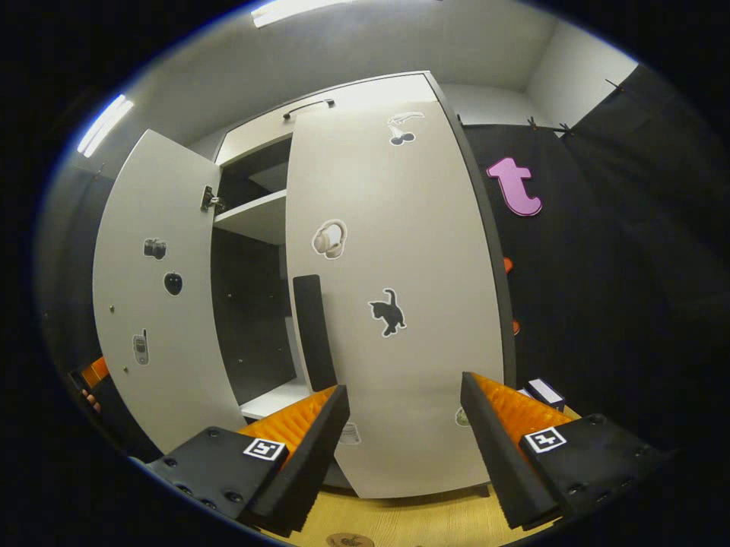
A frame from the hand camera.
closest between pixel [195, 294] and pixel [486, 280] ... pixel [486, 280]
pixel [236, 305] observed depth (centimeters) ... 53.8
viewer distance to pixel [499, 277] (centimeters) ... 26.6
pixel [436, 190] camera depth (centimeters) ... 29.3
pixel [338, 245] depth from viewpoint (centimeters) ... 31.1
